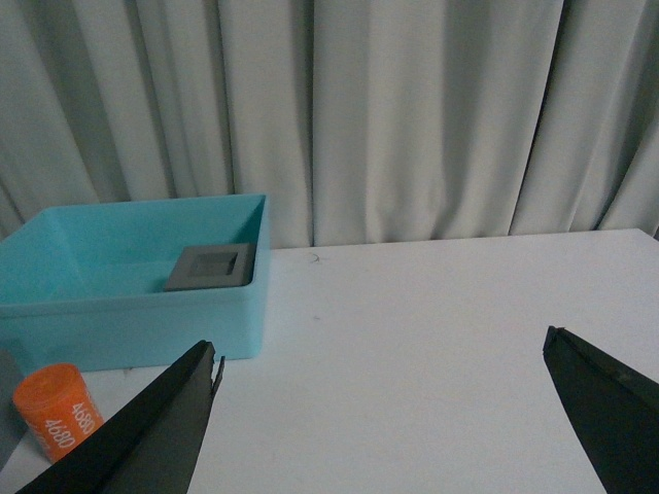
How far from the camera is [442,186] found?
2.105 feet

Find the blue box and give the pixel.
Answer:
(133, 315)

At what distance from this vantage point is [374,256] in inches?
25.34

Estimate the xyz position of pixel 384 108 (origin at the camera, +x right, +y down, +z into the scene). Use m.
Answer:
(0.073, -0.193, 0.549)

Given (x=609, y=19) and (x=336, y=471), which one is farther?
(x=609, y=19)

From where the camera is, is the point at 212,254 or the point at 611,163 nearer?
the point at 212,254

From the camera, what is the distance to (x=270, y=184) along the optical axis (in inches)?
23.82

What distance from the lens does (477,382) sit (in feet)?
1.410

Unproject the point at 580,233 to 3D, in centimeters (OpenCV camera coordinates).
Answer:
(42.4, -3.2, 69.0)

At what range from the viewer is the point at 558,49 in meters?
0.519

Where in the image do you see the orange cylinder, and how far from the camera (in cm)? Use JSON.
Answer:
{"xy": [57, 409], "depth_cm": 32.1}

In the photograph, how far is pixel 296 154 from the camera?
0.585m

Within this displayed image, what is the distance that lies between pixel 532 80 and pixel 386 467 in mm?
493

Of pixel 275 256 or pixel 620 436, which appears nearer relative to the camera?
pixel 620 436

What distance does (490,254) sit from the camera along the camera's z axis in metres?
0.641

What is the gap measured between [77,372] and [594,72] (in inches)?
26.44

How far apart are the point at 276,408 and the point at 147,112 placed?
41.1 cm

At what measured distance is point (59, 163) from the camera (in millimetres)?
568

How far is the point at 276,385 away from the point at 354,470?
122 mm
